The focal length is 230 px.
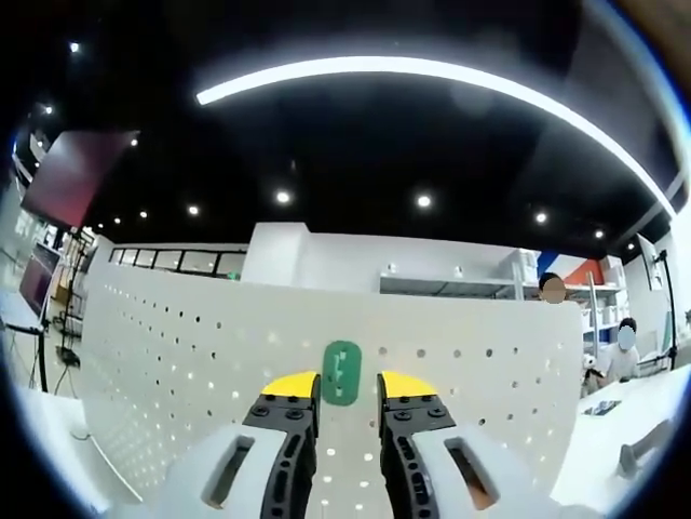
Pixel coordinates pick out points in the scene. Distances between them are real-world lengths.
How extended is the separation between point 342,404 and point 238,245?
13.561 ft

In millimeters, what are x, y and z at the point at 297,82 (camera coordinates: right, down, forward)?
(-457, -1643, 1502)

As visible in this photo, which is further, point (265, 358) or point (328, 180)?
point (328, 180)

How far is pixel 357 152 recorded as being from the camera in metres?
2.171

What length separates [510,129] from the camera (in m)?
1.475

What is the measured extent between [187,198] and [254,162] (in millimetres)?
1591

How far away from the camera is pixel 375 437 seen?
0.120 m

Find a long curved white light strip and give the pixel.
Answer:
[432,74]

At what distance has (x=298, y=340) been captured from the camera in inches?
5.94

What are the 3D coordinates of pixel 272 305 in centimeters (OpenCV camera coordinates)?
(-5.7, 2.8, 16.3)

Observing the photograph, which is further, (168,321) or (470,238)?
(470,238)

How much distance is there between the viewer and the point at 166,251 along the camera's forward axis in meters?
3.884

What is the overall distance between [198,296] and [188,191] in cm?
373.2

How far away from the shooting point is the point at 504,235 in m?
2.699

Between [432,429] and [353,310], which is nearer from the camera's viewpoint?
[432,429]

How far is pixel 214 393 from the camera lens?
139mm

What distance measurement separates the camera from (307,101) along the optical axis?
1.676 metres

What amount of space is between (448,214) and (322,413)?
114.34 inches
